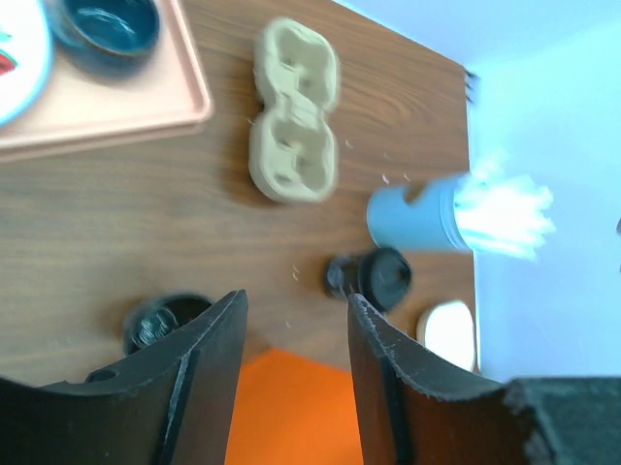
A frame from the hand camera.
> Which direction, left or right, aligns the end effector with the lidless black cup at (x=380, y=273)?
Confirmed: right.
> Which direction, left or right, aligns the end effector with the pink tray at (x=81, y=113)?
Confirmed: left.
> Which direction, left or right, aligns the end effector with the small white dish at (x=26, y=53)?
Confirmed: left.
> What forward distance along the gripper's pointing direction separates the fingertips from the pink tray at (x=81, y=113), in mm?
243 millimetres in the pointing direction.
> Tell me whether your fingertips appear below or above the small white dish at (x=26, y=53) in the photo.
In the photo, the fingertips are below the small white dish at (x=26, y=53).
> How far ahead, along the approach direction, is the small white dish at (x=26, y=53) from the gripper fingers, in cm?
25.0 centimetres ahead.
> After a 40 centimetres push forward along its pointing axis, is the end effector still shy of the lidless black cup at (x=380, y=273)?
No
